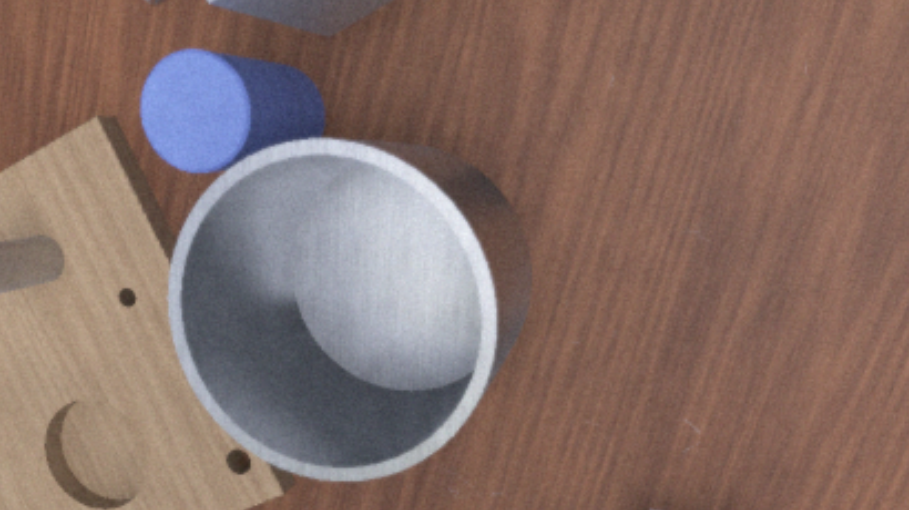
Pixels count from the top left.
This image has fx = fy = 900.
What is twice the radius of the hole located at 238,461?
0.9 cm
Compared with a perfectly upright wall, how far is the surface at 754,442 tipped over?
90 degrees
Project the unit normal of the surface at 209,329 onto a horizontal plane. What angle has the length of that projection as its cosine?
1 degree
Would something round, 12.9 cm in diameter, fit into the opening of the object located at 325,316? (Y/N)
N
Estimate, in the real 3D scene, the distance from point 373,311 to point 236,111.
8.5 cm
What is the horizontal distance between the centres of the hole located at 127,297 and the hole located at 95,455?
6.1 cm
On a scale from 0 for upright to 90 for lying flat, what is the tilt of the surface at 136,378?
90 degrees
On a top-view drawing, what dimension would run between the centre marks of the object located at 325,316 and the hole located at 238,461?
8.7 cm
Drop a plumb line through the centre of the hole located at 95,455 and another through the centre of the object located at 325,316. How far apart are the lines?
13.2 cm
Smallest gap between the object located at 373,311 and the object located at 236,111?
0.6 cm
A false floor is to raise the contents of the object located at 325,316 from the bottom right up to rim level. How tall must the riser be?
6.7 cm
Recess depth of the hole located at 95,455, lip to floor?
0.9 cm
